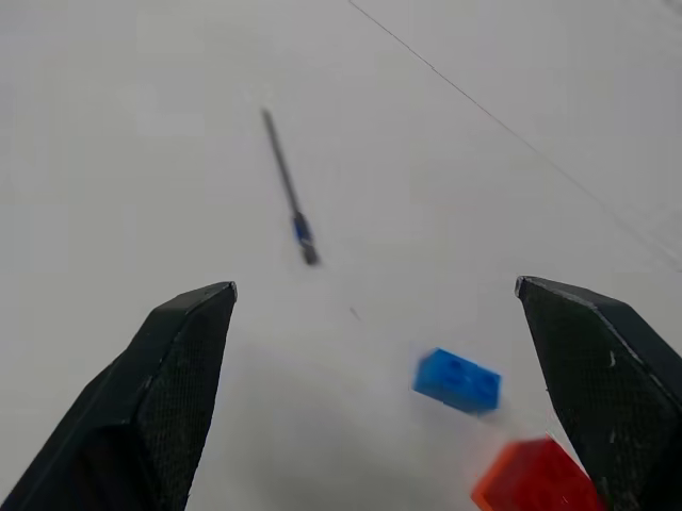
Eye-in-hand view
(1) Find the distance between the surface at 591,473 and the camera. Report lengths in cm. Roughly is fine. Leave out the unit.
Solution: 7
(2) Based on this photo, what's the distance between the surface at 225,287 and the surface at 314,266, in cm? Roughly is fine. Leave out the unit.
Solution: 13
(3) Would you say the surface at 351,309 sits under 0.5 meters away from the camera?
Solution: Yes
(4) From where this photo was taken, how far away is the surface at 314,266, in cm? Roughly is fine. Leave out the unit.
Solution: 22
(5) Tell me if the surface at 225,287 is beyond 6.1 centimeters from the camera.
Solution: Yes
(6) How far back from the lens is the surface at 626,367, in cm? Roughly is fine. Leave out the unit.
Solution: 6
